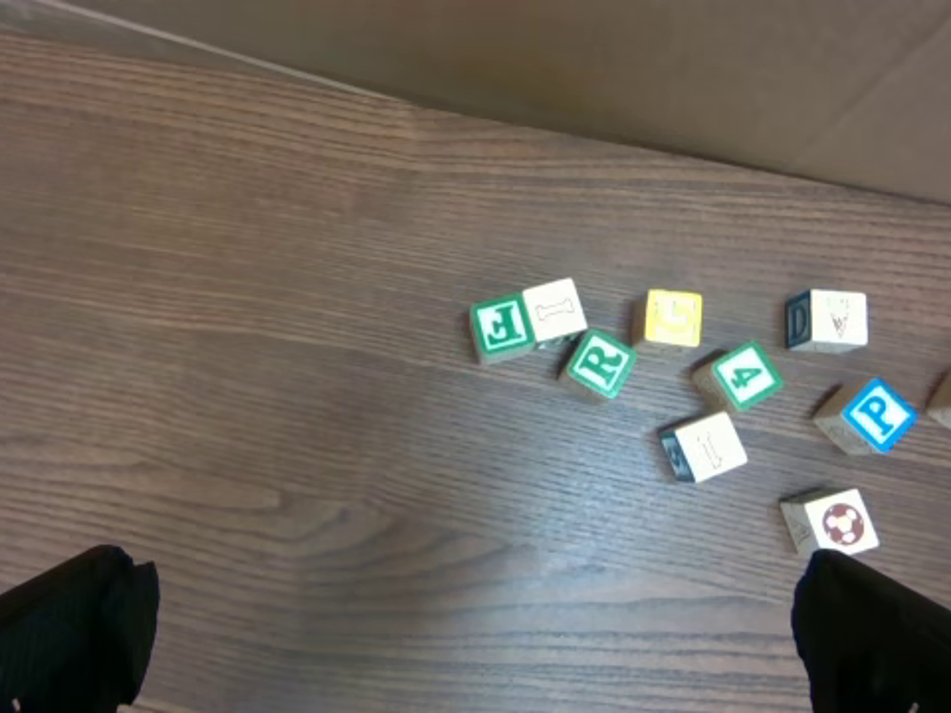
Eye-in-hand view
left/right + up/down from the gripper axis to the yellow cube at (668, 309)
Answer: Shift 12.0 centimetres to the right and 6.1 centimetres down.
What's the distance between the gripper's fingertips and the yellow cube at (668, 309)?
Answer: The gap is 29.4 centimetres.
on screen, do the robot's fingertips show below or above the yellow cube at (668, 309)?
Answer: The robot's fingertips appear below the yellow cube at (668, 309) in the picture.
